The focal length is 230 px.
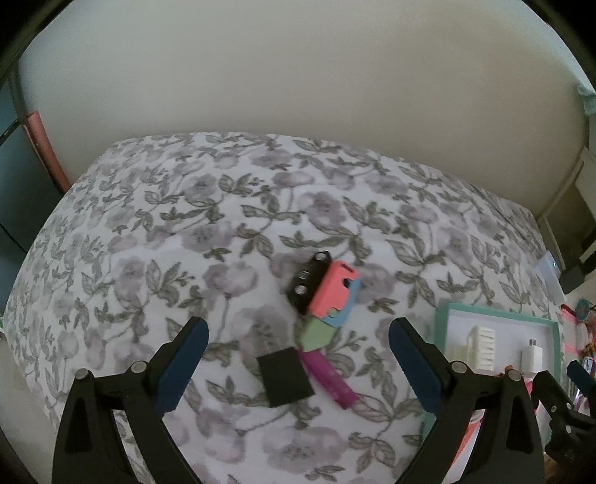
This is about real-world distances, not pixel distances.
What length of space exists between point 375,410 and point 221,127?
618 millimetres

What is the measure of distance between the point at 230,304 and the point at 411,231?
0.868 ft

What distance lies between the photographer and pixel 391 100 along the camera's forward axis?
34.7 centimetres

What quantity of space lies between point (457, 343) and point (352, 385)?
143mm

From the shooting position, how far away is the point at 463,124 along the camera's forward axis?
323mm

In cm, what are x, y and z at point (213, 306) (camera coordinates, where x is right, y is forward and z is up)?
(-9.6, 24.7, -5.8)

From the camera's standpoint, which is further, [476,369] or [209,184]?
[209,184]

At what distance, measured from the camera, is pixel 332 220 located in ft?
1.033

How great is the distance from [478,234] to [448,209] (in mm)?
74

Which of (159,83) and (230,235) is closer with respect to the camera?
(230,235)

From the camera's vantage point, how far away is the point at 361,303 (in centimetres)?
25.1

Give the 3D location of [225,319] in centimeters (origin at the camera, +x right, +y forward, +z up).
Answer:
(-7.9, 23.9, -7.1)

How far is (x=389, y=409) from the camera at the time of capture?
18.5 centimetres

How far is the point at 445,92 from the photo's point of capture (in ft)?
0.948

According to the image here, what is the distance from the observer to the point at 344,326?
237mm

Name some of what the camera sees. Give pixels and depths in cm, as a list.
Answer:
- green block (317, 335): 21.5 cm
- teal tray (441, 328): 21.1 cm
- purple stick (328, 378): 19.9 cm
- floral bed (186, 231): 29.2 cm
- pink-and-blue toy (333, 294): 23.2 cm
- white hair clip (479, 346): 16.8 cm

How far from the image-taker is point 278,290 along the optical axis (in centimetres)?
25.9

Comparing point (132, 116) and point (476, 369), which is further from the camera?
point (132, 116)
